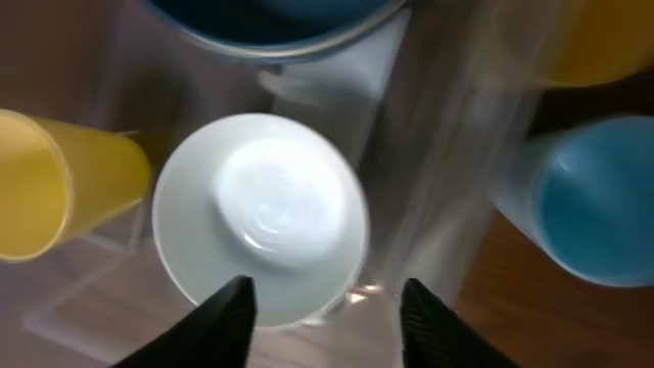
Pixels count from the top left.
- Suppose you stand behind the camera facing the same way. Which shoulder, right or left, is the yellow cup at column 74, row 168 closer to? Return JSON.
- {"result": "left"}
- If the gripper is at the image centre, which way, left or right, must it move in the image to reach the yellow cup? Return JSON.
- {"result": "left"}
